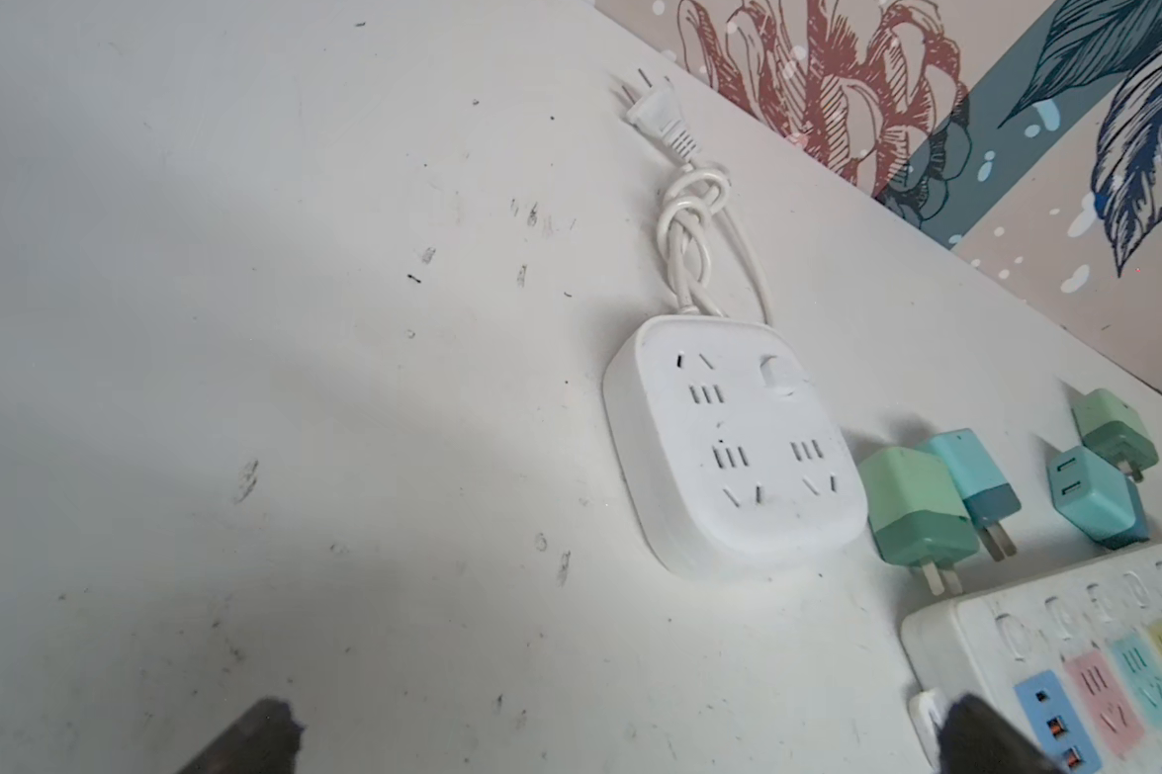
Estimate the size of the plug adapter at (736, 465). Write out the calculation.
Actual span ≈ 9.8 cm
Edges: (683, 315), (773, 568)
Apparent span = √((773 - 683)² + (568 - 315)²) = 269 px
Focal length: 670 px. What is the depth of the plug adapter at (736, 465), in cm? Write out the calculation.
Depth = focal length × actual span / apparent span = 670 × 9.8 / 269 = 24.4 cm
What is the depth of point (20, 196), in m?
0.20
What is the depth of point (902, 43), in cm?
48.7
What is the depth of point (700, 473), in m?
0.23
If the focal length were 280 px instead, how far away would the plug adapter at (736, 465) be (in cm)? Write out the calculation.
Depth = focal length × actual span / apparent span = 280 × 9.8 / 269 = 10.2 cm
